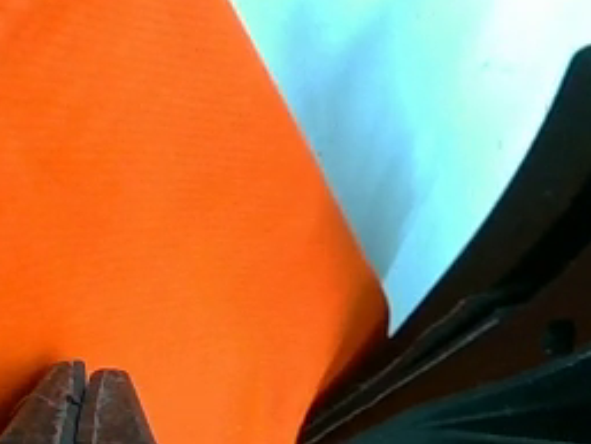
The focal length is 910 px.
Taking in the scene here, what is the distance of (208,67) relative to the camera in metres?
0.174

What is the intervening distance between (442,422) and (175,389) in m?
0.067

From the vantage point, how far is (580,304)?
185 millimetres

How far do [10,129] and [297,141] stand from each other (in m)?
0.081

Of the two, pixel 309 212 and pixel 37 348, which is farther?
pixel 309 212

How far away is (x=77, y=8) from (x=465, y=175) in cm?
20.8

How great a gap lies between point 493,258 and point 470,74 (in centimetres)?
12.8

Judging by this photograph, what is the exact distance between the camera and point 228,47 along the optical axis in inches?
7.03

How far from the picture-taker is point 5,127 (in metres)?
0.135

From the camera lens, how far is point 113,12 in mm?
151

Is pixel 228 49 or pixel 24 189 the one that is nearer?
pixel 24 189

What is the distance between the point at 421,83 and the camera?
0.287m

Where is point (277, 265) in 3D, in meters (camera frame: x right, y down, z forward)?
(-0.005, 0.010, 0.204)

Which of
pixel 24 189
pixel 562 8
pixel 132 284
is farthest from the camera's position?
pixel 562 8

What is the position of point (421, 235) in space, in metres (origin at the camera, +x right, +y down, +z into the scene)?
(0.039, 0.005, 0.304)

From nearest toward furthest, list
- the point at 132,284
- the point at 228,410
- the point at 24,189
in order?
the point at 24,189, the point at 132,284, the point at 228,410

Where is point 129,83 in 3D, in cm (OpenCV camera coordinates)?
(-2.9, -2.4, 15.7)

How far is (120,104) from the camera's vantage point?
0.156 meters

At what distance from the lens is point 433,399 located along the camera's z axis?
20.5cm

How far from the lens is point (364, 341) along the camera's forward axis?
23.6cm

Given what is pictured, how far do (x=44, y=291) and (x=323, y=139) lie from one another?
0.108 metres

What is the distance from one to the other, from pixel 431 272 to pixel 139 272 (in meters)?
0.163

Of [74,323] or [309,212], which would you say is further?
[309,212]
